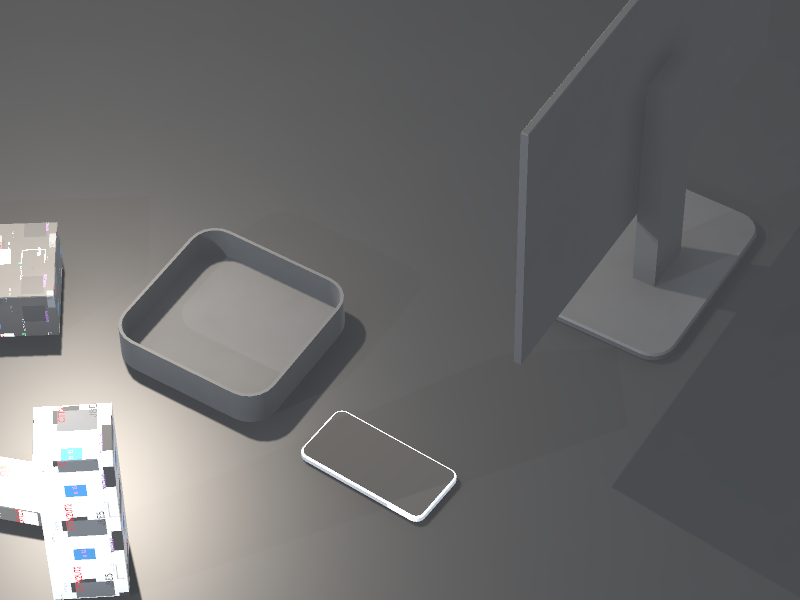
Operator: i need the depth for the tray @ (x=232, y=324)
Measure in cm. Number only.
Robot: 313
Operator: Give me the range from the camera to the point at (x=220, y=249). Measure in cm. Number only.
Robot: 319
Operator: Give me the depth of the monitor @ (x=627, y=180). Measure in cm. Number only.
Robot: 302
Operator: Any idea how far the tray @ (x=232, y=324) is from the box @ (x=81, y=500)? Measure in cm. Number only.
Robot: 38
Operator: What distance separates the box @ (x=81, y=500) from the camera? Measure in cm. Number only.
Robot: 280
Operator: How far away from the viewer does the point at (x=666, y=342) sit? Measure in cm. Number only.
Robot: 310
